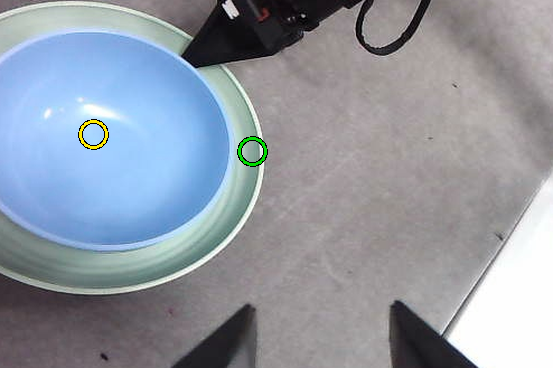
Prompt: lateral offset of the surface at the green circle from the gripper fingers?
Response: Compared with the fingertips, the surface at the green circle sits off to the side by 2.0 inches to the left.

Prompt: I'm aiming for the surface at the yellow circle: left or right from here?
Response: Horizontally, the surface at the yellow circle is offset from the gripper to the left.

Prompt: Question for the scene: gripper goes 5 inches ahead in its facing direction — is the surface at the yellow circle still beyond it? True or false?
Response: True

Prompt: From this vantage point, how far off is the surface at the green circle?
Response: The depth of the surface at the green circle is 13.8 inches.

